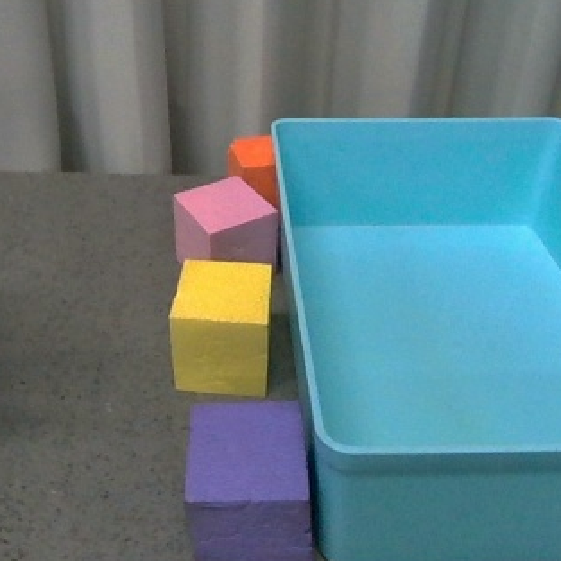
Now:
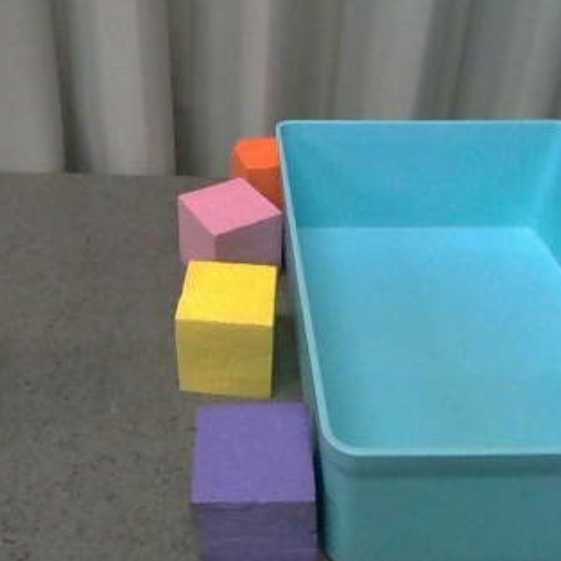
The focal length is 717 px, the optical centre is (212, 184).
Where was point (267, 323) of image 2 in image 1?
[262, 322]
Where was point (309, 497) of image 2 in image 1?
[303, 496]
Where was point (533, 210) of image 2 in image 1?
[530, 208]
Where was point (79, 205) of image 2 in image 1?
[75, 204]
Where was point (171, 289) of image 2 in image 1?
[166, 288]
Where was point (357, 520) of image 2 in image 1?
[352, 519]
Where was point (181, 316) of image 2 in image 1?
[176, 315]
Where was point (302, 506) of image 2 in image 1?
[296, 505]
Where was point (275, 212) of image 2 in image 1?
[270, 210]
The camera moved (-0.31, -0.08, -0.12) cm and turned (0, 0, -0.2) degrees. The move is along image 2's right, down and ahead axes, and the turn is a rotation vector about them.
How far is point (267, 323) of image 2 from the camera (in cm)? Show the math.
Match in image 1: (262, 322)
Lens distortion: small
With the camera's turn undone = (262, 322) rotated by (0, 0, 0.2) degrees = (262, 322)
Shift in x = 262 - 267 = -5 px, too small to triangulate
Depth ≈ 42.5 cm
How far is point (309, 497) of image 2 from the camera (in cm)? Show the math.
Match in image 1: (303, 496)
Lens distortion: small
With the camera's turn undone = (303, 496) rotated by (0, 0, 0.2) degrees = (302, 496)
Shift in x = 302 - 309 = -7 px, too small to triangulate
Depth ≈ 32.9 cm
